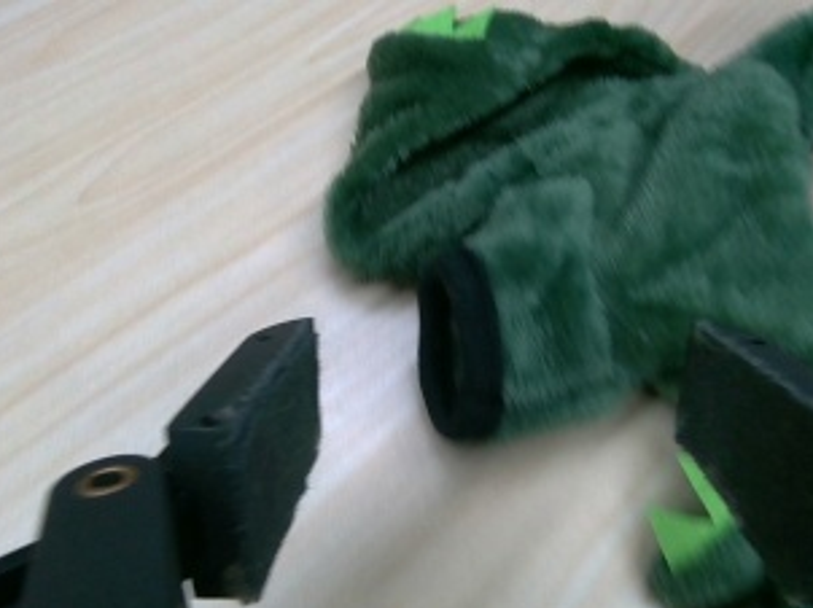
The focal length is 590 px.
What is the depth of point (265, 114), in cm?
21.8
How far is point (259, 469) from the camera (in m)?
0.074
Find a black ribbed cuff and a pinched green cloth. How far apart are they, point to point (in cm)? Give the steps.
Black ribbed cuff: at (458, 332), depth ≈ 14.7 cm
Pinched green cloth: at (569, 189), depth ≈ 16.1 cm
Difference in the image plane ≈ 5.0 cm
Depth difference = 16.1 - 14.7 = 1.4 cm
Total distance = sqrt(difference in the image plane^2 + depth difference^2) = sqrt(5.0^2 + 1.4^2) = 5.2 cm
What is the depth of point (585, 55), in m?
0.196
